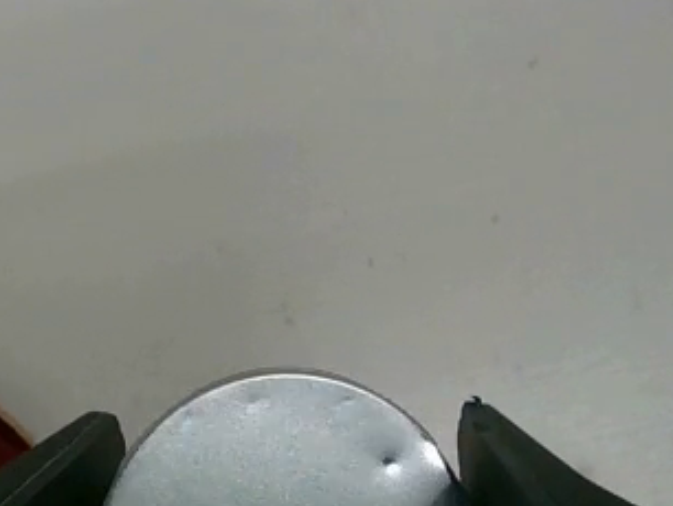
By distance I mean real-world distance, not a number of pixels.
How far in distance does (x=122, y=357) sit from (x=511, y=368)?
17.3 cm

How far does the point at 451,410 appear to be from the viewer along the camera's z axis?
370 mm

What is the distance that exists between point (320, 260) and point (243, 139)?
7.7 centimetres

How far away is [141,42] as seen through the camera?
1.515 feet

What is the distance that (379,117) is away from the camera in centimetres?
43.5

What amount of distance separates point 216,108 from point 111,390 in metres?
0.15

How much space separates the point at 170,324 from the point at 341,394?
0.28 meters

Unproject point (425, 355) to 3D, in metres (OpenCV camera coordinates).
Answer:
(0.039, 0.045, 0.381)

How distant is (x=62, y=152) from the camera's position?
435 millimetres

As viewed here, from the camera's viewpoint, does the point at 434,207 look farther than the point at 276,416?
Yes

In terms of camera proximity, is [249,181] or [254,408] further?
[249,181]

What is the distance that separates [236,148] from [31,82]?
0.12 m

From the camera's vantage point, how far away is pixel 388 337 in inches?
15.17

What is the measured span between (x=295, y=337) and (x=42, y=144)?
168mm

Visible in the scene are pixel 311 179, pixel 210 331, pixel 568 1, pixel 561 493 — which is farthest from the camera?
pixel 568 1

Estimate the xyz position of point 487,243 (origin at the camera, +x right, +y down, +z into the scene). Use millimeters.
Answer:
(69, -4, 403)

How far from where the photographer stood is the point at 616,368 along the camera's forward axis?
375 mm

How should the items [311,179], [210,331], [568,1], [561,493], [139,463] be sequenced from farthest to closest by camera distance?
[568,1] → [311,179] → [210,331] → [139,463] → [561,493]

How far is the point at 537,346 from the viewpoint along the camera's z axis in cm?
38.0

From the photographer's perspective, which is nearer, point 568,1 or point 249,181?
point 249,181

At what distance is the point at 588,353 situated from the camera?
1.241ft

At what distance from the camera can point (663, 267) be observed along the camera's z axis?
39.4 cm

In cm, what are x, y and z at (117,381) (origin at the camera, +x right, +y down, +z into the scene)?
(-9.8, 5.8, 38.2)
